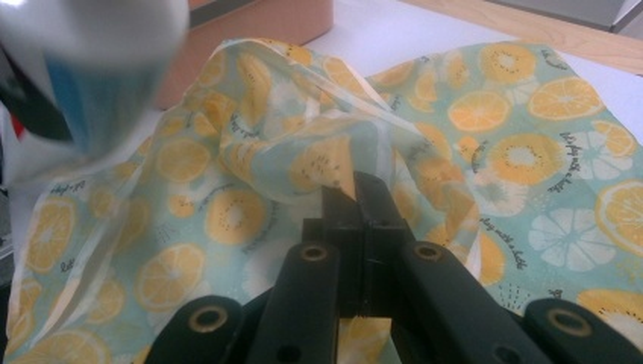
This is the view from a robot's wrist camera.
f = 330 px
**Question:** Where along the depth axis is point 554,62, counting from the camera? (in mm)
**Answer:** 272 millimetres

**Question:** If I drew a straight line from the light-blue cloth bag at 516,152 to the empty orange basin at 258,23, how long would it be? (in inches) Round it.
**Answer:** 11 inches

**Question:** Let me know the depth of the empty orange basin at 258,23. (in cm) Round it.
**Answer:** 35 centimetres

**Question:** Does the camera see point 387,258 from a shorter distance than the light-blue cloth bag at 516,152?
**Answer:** yes

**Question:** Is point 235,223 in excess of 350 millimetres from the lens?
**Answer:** no

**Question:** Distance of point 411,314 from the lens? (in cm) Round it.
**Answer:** 7 centimetres

